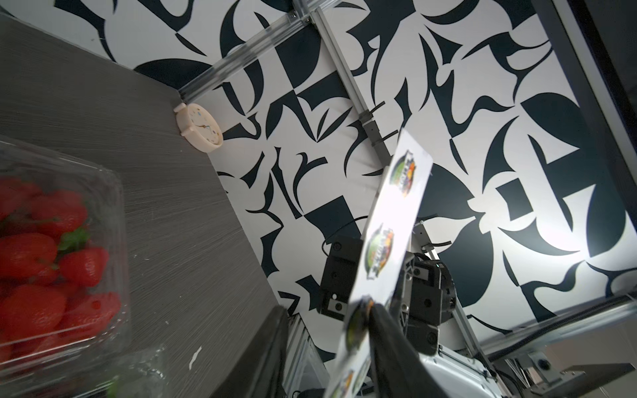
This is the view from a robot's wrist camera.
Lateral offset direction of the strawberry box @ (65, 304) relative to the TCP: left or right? Left
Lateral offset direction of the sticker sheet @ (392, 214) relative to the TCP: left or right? Right
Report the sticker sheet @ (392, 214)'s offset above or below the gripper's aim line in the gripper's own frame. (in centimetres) Up: 3.7 cm
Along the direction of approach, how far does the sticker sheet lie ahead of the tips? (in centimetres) 1.8 cm
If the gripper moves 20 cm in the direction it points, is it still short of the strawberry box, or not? Nope
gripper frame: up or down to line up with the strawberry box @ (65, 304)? Down
